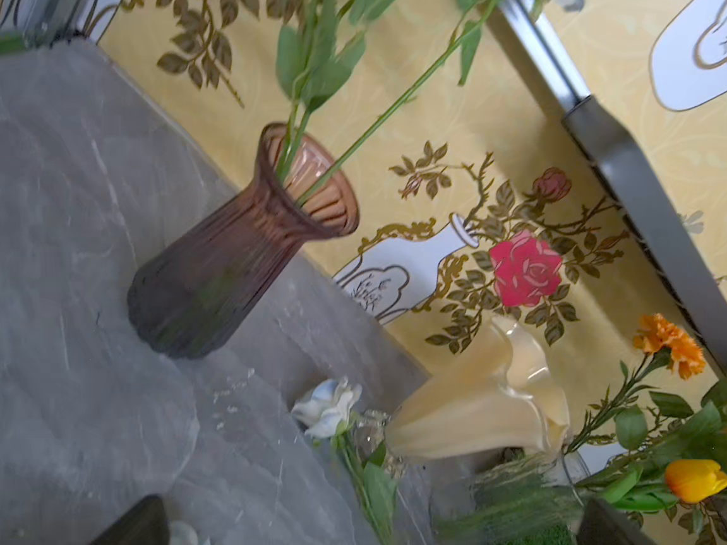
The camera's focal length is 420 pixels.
What is the vector from the point where the gripper's fingertips close together to the smoky purple-brown vase? Camera axes: x right, y up, z backward. Unit: inches. Answer: [-5.7, 1.6, -10.1]
Taking the point where the gripper's fingers meet when closed as the origin, give the x, y, z location of the soft cream bloom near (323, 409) in inches along the camera axes, x right, y up, z backward. Answer: [-1.8, -3.1, -14.0]
